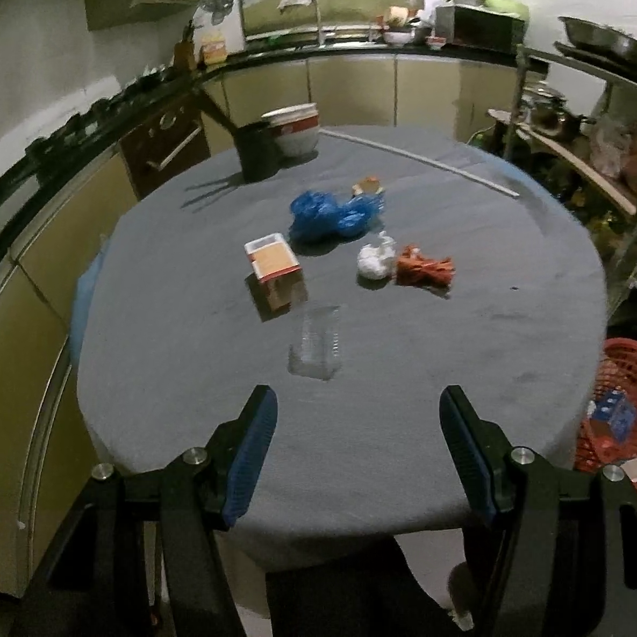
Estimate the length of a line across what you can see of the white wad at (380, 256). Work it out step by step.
True size ≈ 4.5 cm
Edge pixels: (357, 256), (396, 256)
Apparent size = 396 − 357 = 39 px
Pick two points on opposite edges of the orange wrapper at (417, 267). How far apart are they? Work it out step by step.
True size ≈ 6.9 cm
Edge pixels: (395, 262), (453, 277)
Apparent size = √((453 − 395)² + (277 − 262)²) = 60 px
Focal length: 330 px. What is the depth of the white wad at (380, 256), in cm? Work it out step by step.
Distance = focal length × true size / apparent size = 330 × 4.5 / 39 = 38.1 cm
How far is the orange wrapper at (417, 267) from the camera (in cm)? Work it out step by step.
Distance = focal length × true size / apparent size = 330 × 6.9 / 60 = 38.0 cm
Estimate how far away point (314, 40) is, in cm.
151.7
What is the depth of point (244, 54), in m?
1.52
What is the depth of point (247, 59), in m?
1.21
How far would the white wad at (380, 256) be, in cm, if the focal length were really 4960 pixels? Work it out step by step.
Distance = focal length × true size / apparent size = 4960 × 4.5 / 39 = 572.3 cm
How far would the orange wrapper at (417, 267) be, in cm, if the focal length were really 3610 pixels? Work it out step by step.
Distance = focal length × true size / apparent size = 3610 × 6.9 / 60 = 415.1 cm
